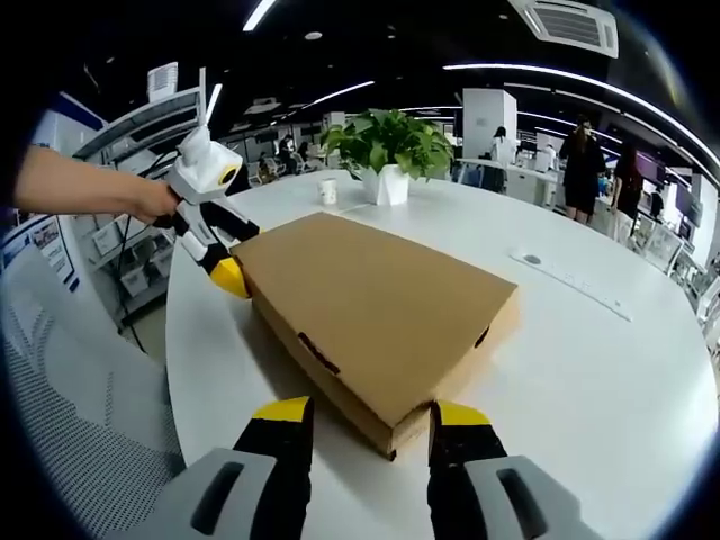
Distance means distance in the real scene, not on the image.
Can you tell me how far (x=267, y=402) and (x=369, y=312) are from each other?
0.143 metres

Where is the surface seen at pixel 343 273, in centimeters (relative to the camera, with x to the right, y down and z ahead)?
(-2.0, -1.2, 18.8)

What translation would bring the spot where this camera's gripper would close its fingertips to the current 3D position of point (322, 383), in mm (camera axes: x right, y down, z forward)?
(-40, 2, 8)

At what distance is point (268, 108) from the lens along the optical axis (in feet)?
14.496

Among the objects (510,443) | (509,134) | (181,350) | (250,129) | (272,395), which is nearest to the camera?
(510,443)

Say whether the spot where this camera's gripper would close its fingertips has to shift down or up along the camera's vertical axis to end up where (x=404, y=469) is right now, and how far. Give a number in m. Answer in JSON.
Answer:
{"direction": "down", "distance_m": 0.082}

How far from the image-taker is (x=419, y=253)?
0.682 ft

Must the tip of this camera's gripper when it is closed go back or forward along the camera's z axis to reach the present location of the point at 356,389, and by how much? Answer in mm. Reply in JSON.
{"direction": "back", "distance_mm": 24}

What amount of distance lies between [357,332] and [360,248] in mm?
111

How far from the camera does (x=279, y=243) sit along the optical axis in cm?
25.4

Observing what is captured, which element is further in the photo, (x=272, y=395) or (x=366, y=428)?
(x=272, y=395)

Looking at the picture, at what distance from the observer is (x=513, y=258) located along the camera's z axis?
0.399 m

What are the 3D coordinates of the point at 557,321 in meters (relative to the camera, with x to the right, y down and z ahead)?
(0.264, 0.044, 0.253)

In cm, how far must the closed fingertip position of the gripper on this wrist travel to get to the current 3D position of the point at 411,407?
3.5

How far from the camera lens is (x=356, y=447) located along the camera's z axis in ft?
0.526

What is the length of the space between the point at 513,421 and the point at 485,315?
0.392ft

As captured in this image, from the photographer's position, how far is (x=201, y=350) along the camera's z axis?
246 millimetres

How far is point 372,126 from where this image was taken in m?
0.497

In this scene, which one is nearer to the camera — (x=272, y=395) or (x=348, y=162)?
(x=272, y=395)

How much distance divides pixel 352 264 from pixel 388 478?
17.7cm

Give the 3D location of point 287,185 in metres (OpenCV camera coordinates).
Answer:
(-0.473, -0.608, 1.232)

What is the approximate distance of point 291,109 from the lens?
4.857m

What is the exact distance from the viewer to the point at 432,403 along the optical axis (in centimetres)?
10.2

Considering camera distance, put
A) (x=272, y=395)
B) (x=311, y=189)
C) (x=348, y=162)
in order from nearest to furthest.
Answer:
(x=272, y=395) → (x=348, y=162) → (x=311, y=189)

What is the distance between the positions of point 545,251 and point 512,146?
5.528 m

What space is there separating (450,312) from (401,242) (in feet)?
0.354

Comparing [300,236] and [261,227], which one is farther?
[261,227]
